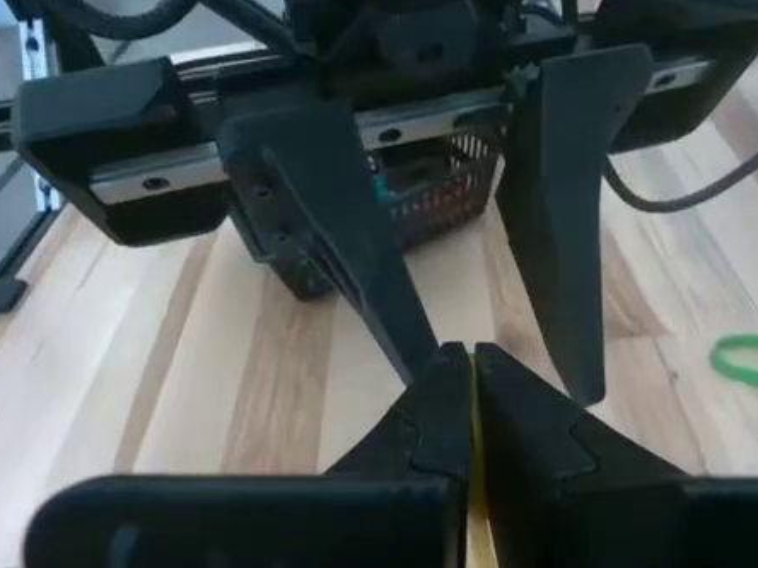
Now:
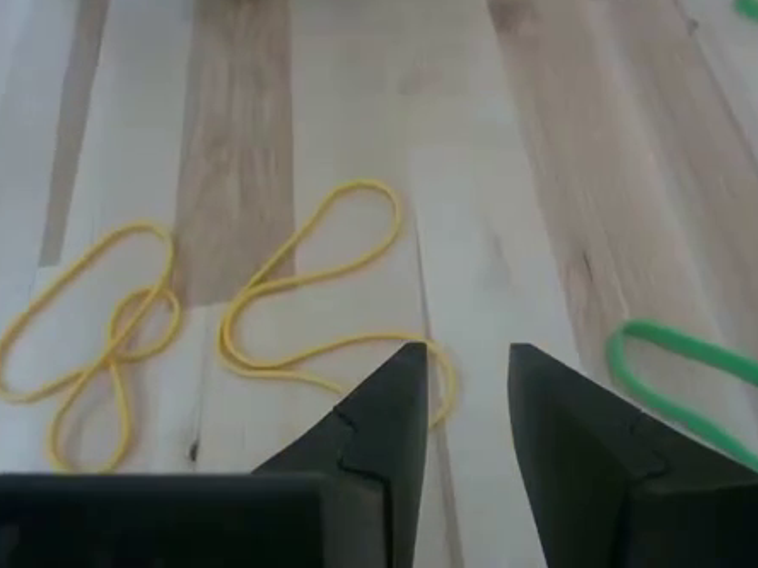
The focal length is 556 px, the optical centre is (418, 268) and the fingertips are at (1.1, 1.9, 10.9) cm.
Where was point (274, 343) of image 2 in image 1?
out of view
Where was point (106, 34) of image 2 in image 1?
[184, 335]
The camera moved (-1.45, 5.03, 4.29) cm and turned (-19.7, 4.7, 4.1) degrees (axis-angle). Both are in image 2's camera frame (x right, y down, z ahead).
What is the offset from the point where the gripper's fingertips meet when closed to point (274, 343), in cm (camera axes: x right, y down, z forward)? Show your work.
Match in image 1: out of view, so can't triangulate
Estimated depth ≈ 18.2 cm
Right of the camera = (x - centre x) · depth / focal length = (274 - 418) · 18.2 / 556 = -4.7 cm
Down from the camera = (y - centre y) · depth / focal length = (343 - 268) · 18.2 / 556 = 2.5 cm
Offset = (right, down, depth) - fingertips = (-4.7, 2.5, 18.2) - (1.1, 1.9, 10.9) = (-5.8, 0.6, 7.3) cm
Between the fingers? no
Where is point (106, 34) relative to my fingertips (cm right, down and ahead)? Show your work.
Match in image 1: (184, 335)
Lens distortion: small
Without the rotation = (184, 335) rotated by (19.7, -4.7, -4.1) degrees = (123, 160)
Disparity in y = 160 - 34 = 126 px
Pixels from centre = 160 - 268 = -108 px
Depth = (focal length · move down - pixels from centre · move ahead) / disparity = (556 · 5.03 - (-108) · 4.29) / 126 = (2796.68 - (-463.32)) / 126 = 3260 / 126 = 25.9 cm
Right of the camera ≈ -14.7 cm
Down from the camera ≈ -11.0 cm
Offset = (right, down, depth) - fingertips = (-14.7, -11.0, 25.9) - (1.1, 1.9, 10.9) = (-15.8, -12.9, 15.0) cm
Between the fingers? no
